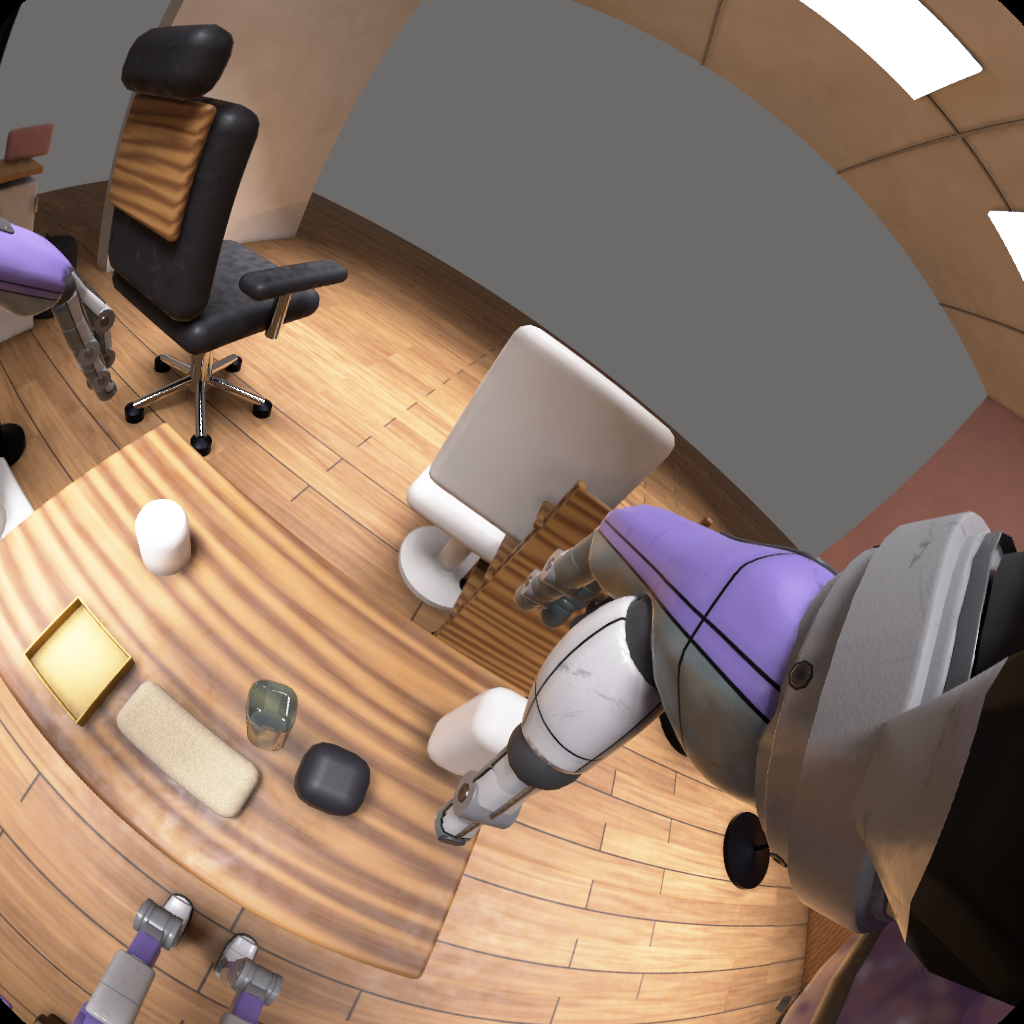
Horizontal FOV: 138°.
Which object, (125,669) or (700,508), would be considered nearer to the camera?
(125,669)

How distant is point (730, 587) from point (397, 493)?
1.998m

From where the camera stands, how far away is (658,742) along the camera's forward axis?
1820mm

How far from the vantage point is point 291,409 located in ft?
6.289

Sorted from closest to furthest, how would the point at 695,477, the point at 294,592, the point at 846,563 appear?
the point at 294,592 < the point at 846,563 < the point at 695,477

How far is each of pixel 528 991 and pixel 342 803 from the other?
134.6 cm

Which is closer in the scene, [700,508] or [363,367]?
[363,367]

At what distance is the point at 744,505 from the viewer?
203.59 inches

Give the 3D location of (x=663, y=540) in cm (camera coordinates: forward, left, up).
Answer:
(9.6, -3.6, -0.7)

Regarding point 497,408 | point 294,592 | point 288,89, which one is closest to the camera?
point 294,592

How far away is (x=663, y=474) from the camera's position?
404.3 centimetres

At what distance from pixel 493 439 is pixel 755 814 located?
8.452 ft

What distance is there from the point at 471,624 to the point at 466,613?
0.051 m

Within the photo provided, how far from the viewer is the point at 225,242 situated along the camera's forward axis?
1.357m

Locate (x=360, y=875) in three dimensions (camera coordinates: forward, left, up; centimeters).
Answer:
(39.2, 20.0, -48.0)

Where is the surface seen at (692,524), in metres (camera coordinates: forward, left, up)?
(0.104, -0.047, -0.003)

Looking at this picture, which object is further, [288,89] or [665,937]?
[288,89]

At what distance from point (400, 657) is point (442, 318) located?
3.621 metres

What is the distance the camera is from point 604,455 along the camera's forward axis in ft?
3.311

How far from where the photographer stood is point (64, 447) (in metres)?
1.034

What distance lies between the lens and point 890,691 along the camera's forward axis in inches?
1.09

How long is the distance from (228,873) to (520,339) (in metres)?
1.100

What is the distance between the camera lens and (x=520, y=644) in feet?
4.343
